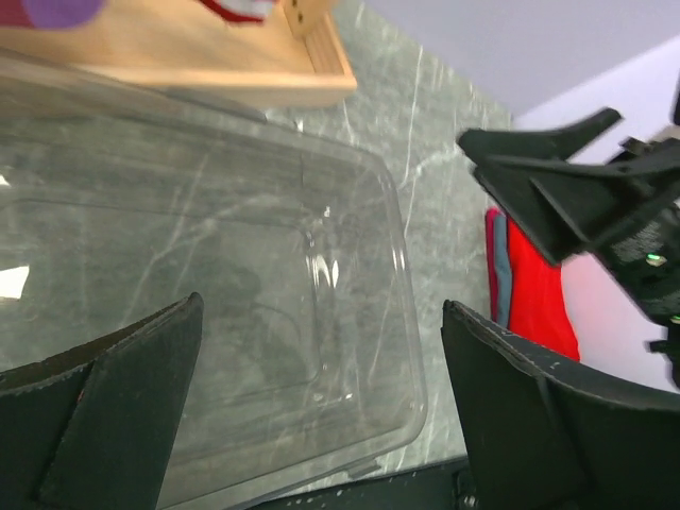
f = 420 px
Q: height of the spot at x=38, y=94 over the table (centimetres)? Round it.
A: 4 cm
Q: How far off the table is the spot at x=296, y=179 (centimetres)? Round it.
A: 0 cm
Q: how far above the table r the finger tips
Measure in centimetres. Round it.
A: 27 cm
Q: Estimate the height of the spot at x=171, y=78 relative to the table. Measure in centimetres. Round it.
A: 6 cm
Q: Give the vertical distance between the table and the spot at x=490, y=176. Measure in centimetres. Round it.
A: 27 cm
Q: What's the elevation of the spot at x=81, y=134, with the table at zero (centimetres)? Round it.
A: 0 cm
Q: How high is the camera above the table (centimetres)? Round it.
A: 38 cm
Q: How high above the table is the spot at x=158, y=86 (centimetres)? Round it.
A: 5 cm
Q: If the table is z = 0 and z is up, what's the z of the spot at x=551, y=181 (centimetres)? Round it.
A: 29 cm
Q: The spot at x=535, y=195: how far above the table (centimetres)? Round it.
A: 28 cm
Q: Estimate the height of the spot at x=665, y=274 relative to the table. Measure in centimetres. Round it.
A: 31 cm
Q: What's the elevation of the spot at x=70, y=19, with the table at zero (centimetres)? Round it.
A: 16 cm
